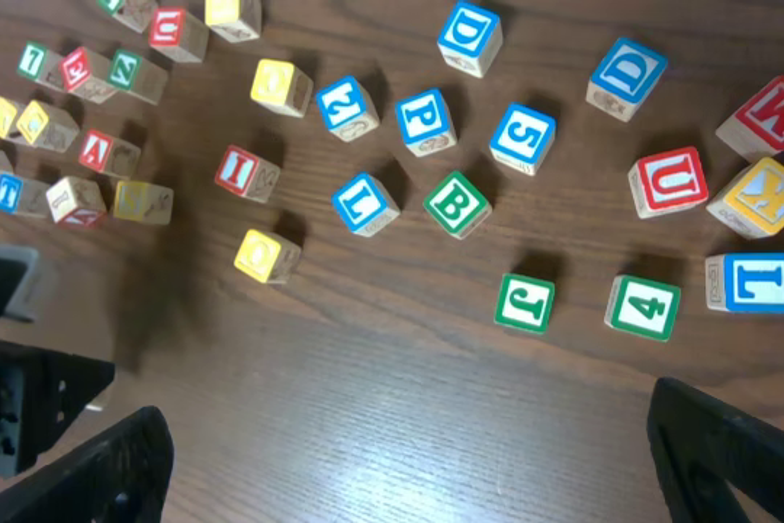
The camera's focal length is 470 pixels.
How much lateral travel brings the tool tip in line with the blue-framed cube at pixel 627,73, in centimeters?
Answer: 13.1 cm to the right
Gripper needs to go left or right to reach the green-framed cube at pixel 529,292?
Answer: Right
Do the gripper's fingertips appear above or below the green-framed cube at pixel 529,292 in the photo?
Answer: Below
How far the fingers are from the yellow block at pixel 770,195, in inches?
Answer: 9.9 in
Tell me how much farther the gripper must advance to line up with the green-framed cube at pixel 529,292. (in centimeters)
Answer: 17.0 cm
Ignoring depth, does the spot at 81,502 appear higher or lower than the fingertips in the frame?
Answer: Lower
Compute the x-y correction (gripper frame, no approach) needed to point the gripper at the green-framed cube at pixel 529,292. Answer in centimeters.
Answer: 7.8 cm to the right, then 6.0 cm down
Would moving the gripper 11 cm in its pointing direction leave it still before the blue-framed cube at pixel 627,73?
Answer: Yes
